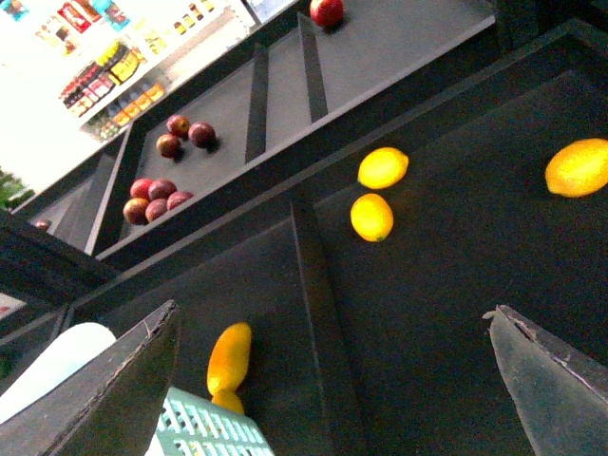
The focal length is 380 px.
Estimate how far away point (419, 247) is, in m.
0.584
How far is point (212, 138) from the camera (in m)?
1.152
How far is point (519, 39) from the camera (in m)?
0.617
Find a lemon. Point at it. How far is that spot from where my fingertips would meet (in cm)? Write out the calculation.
Where the fingertips would meet: at (333, 317), depth: about 10.0 cm
Lemon: at (577, 171), depth: about 46.6 cm
Forward = object depth - fingertip depth = 46.6 - 10.0 = 36.6 cm
Right of the fingertips: about 33.2 cm
Down from the fingertips: about -9.8 cm
Total distance = sqrt(forward^2 + right^2 + down^2) = sqrt(36.6^2 + 33.2^2 + (-9.8)^2) = 50.4 cm
